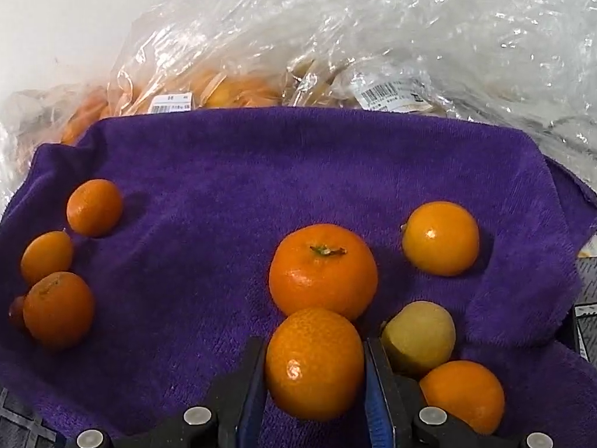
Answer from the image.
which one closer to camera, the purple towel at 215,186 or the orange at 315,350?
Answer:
The orange is nearer.
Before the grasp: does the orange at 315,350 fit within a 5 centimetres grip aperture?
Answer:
Yes.
